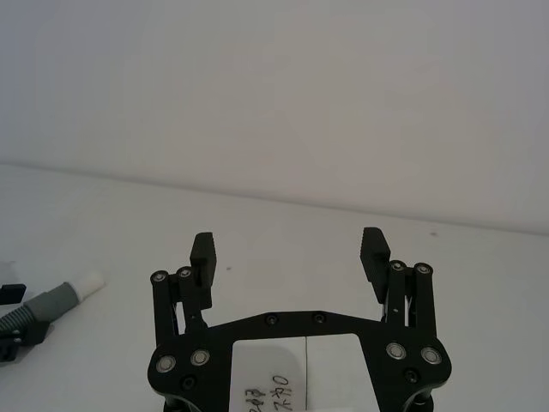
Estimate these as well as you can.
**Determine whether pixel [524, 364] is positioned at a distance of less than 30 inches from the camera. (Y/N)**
Y.

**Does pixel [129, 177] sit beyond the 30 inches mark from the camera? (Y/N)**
N.

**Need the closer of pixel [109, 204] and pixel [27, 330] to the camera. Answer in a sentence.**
Weighing pixel [109, 204] against pixel [27, 330] for camera distance, the nearer is pixel [27, 330].

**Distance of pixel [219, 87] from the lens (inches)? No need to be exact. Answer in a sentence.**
The photo places pixel [219, 87] at a depth of 17 inches.

